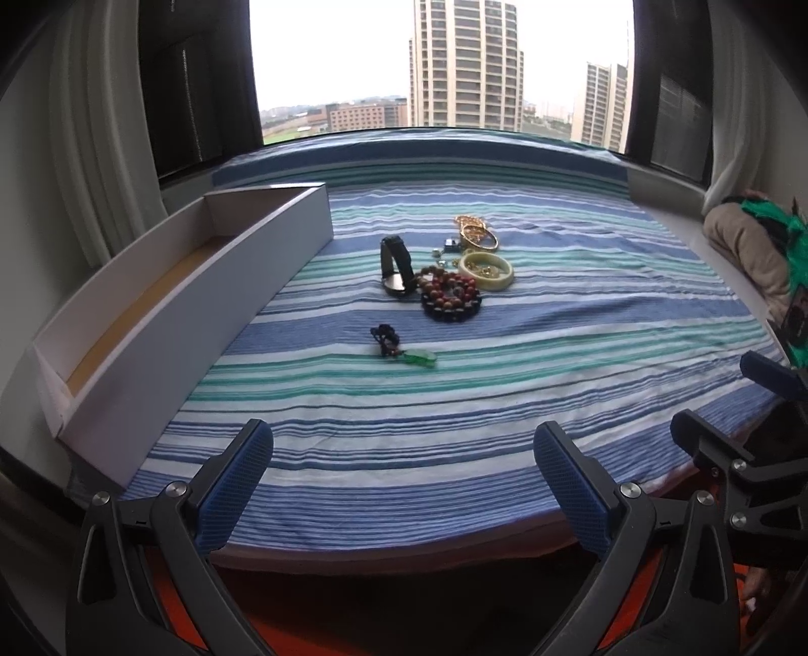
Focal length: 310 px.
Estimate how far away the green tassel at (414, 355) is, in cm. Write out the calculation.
Real size ≈ 3.5 cm
Edge pixels: (401, 353), (435, 360)
Size in pixels = √((435 - 401)² + (360 - 353)²) = 35 px
Distance = focal length × real size / size in pixels = 310 × 3.5 / 35 = 31.0 cm
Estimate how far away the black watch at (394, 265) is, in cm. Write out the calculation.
Real size ≈ 7.6 cm
Edge pixels: (387, 236), (403, 295)
Size in pixels = √((403 - 387)² + (295 - 236)²) = 61 px
Distance = focal length × real size / size in pixels = 310 × 7.6 / 61 = 38.6 cm
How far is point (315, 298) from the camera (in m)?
0.389
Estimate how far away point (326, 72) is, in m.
0.640
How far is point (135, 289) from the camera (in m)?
0.403
